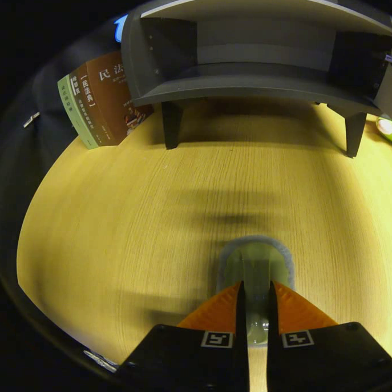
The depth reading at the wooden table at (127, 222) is 26.0 cm.
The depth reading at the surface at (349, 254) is 14.8 cm.
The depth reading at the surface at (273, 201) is 21.6 cm.
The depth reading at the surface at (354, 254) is 14.6 cm.
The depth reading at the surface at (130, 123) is 40.3 cm.
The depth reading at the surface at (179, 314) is 16.9 cm.
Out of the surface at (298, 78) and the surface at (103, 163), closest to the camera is the surface at (298, 78).
